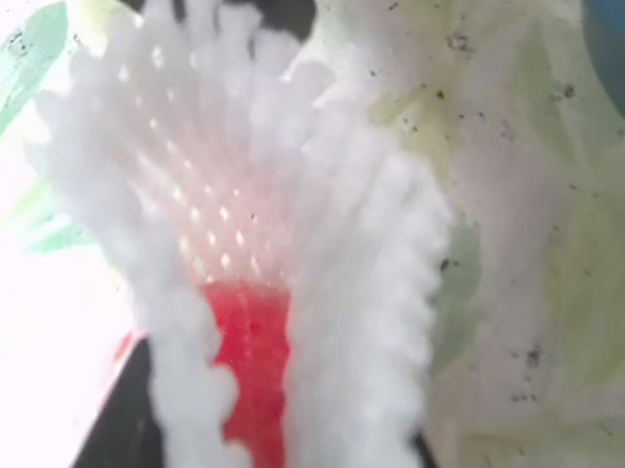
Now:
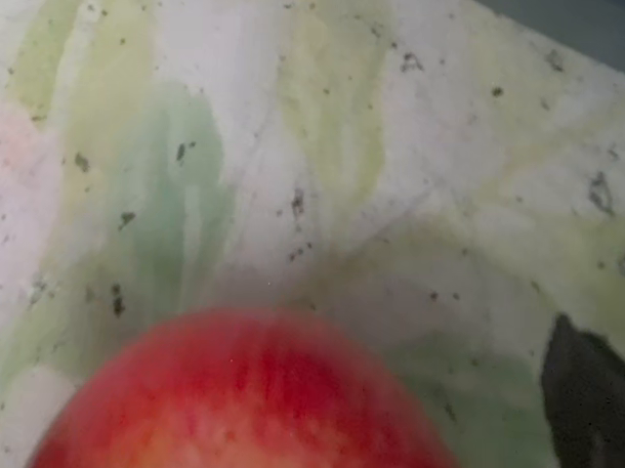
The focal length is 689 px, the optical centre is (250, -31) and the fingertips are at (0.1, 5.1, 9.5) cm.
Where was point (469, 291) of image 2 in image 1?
out of view
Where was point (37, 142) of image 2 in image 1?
[328, 202]
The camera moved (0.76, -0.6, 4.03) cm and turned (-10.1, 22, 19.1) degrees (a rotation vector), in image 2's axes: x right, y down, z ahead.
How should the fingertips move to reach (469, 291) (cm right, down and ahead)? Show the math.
Match in image 1: out of view, so can't triangulate
Estimated depth ≈ 11.9 cm
Right of the camera ≈ 3.8 cm
Down from the camera ≈ 5.2 cm
Offset = (right, down, depth) − fingertips = (3.8, 5.2, 11.9) − (0.1, 5.1, 9.5) = (3.7, 0.1, 2.4) cm
Between the fingers? no
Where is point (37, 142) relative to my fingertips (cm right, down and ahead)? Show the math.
Match in image 1: (328, 202)
Lens distortion: small, but non-square pixels can throw off triangulation
Estimated depth ≈ 13.0 cm
Right of the camera ≈ -4.0 cm
Down from the camera ≈ 3.0 cm
Offset = (right, down, depth) − fingertips = (-4.0, 3.0, 13.0) − (0.1, 5.1, 9.5) = (-4.1, -2.1, 3.5) cm
Between the fingers? no
